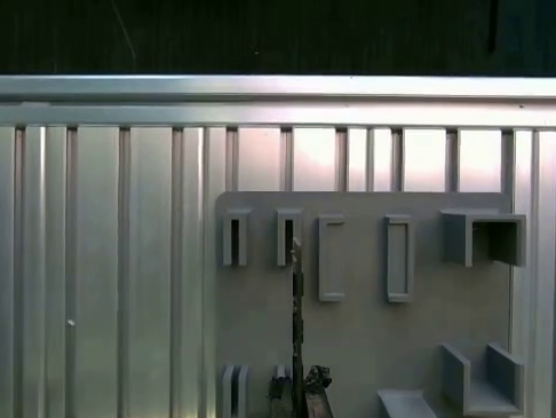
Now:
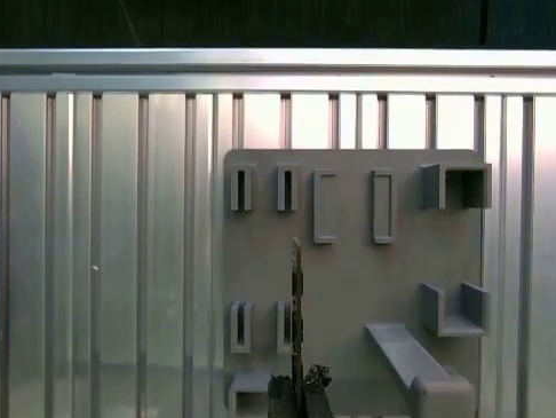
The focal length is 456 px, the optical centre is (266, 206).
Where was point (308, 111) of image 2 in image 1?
[312, 147]
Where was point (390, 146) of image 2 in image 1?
[406, 187]
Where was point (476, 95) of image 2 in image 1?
[504, 129]
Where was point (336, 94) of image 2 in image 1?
[344, 127]
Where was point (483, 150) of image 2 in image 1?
[512, 192]
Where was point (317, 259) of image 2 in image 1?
[322, 318]
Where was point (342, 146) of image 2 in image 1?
[351, 187]
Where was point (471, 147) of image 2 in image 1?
[499, 189]
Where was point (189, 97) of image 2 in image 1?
[176, 131]
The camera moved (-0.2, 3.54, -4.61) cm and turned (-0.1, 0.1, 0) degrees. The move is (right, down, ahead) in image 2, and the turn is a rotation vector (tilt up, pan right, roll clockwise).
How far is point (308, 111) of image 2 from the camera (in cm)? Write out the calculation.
Same point in image 1: (312, 147)
Lens distortion: small
Without the rotation = (312, 147) rotated by (0.1, -0.1, 0) degrees = (311, 146)
Disparity in y = 146 - 111 = 35 px
Pixels from centre = 146 - 206 = -60 px
Depth = (focal length × move down - pixels from centre × move ahead) / disparity = (456 × 3.54 - (-60) × (-4.61)) / 35 = (1614.24 - 276.6) / 35 = 1337.64 / 35 = 38.2 cm
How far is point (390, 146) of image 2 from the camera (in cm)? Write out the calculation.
Same point in image 1: (406, 187)
Lens distortion: small
Without the rotation = (406, 187) rotated by (0.1, -0.1, 0) degrees = (405, 186)
Disparity in y = 186 - 146 = 40 px
Pixels from centre = 186 - 206 = -20 px
Depth = (focal length × move down - pixels from centre × move ahead) / disparity = (456 × 3.54 - (-20) × (-4.61)) / 40 = (1614.24 - 92.2) / 40 = 1522.04 / 40 = 38.1 cm
